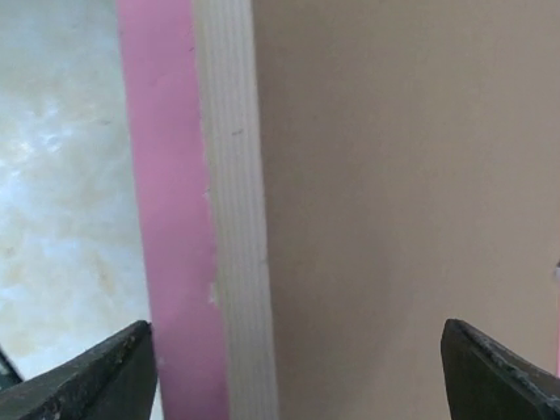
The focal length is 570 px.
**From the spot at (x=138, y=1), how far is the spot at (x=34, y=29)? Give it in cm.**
20.4 cm.

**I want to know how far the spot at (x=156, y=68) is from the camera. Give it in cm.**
11.5 cm.

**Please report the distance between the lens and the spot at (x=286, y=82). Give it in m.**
0.152 m.

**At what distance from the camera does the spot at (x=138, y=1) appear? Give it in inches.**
4.5 in.

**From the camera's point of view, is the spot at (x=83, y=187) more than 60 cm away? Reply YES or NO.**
NO.

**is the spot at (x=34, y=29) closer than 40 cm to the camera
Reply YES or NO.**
YES.

